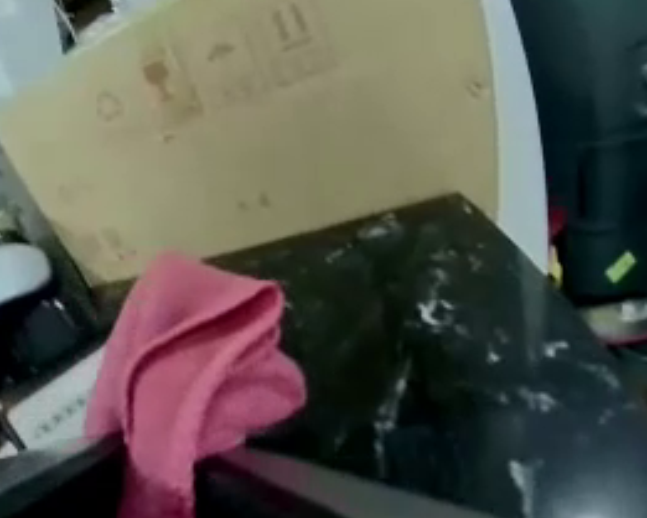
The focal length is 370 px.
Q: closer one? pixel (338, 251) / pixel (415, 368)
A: Looks like pixel (415, 368).
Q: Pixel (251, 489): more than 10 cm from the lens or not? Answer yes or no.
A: no
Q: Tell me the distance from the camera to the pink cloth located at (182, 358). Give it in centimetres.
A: Estimated at 9.7 cm.
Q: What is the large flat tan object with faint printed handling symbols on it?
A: It is a cardboard box or a sheet of cardboard packaging.
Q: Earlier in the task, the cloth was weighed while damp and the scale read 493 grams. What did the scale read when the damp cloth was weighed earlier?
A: 493 grams
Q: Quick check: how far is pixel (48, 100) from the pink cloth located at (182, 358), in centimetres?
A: roughly 35.6 cm
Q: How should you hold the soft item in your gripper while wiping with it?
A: Grip firmly, press lightly and evenly.
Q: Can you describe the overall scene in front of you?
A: A pink cloth is held at the gripper over a glossy black surface with white, marble-like streaks. A large piece of tan cardboard with printed symbols stands behind it. Dark items, one with a small yellow-green label, are off to the right.
